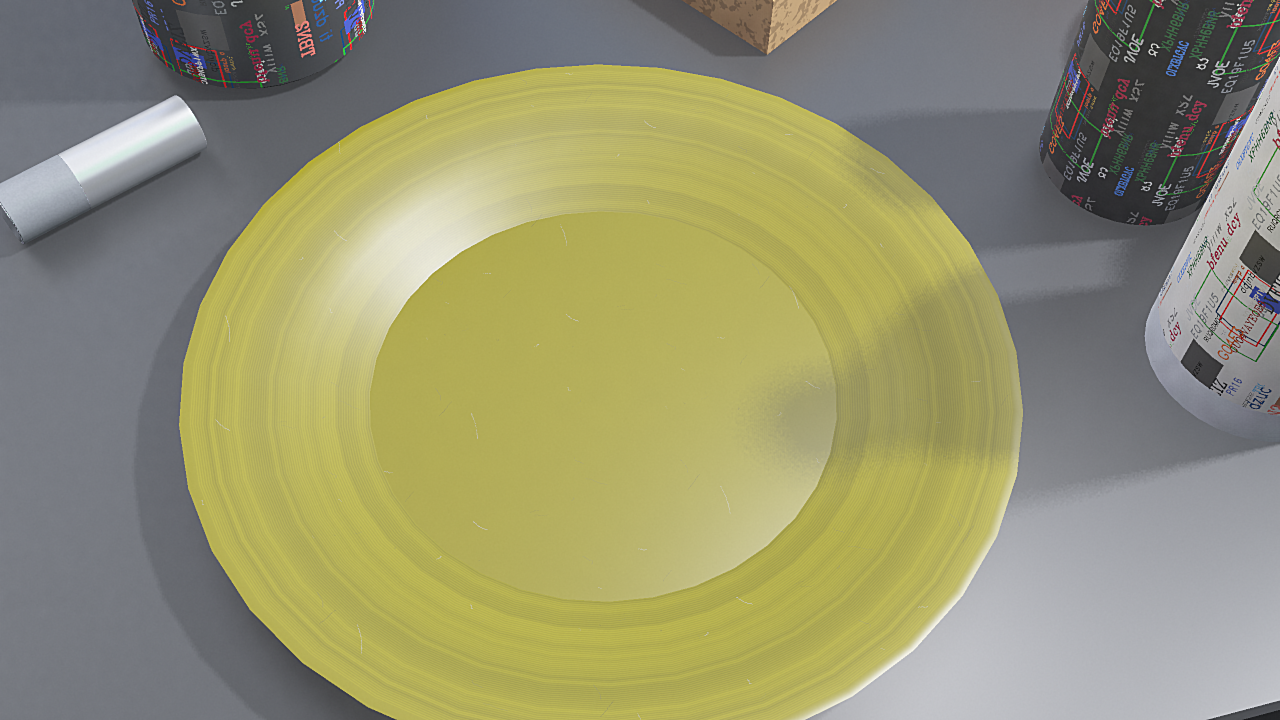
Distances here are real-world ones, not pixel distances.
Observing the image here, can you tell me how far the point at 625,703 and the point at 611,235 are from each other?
172 millimetres

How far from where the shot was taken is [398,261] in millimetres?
486

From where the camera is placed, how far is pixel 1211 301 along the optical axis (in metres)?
0.435

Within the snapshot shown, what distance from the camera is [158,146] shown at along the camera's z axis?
50.1cm

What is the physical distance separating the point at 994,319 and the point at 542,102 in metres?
0.174

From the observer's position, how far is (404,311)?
478 mm

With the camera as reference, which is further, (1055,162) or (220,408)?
(1055,162)

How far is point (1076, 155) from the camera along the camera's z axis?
1.624 feet

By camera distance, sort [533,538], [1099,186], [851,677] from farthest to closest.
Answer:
[1099,186] > [533,538] > [851,677]

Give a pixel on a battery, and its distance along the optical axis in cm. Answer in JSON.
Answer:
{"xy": [100, 168], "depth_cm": 49.2}

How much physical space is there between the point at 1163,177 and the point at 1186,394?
0.242 feet

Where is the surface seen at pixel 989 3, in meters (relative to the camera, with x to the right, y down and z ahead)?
(0.137, -0.140, 0.575)

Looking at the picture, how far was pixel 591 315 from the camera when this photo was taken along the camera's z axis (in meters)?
0.479

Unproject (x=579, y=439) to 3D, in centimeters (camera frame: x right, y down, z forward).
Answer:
(-1.9, 2.4, 45.1)

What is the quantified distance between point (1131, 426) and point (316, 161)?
0.917 ft

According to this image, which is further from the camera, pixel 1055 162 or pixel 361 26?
pixel 361 26

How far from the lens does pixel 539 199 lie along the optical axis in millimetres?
504

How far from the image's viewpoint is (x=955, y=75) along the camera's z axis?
55.2cm
